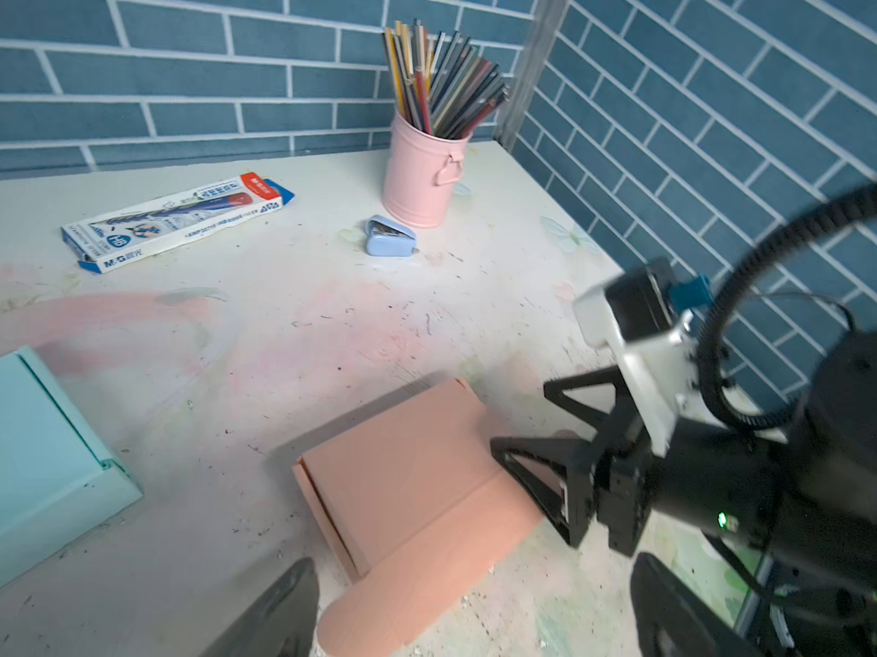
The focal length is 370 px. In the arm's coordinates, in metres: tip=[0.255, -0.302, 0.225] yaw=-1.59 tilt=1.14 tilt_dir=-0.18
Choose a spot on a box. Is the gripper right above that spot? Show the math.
Box: at (410, 472)
Going straight down, the gripper lands at: (379, 618)
Offset right in the picture ≈ 0.012 m
Offset up in the picture ≈ 0.081 m
Picture right, in the arm's axes = (cos(yaw), sin(yaw)) = (cos(-1.59), sin(-1.59)) = (-0.019, -1.000)
Picture up, in the arm's axes = (-sin(yaw), cos(yaw)) = (1.000, -0.019)
Move = offset right * picture right + offset up * picture up = 0.012 * (-0.019, -1.000) + 0.081 * (1.000, -0.019) = (0.081, -0.014) m
Target = tip + move = (0.255, -0.302) + (0.081, -0.014) = (0.336, -0.316) m
Length of the move = sqrt(0.081^2 + (-0.014)^2) = 0.082 m
Lined up (within 0.02 m)? 0.082 >= 0.02, so no
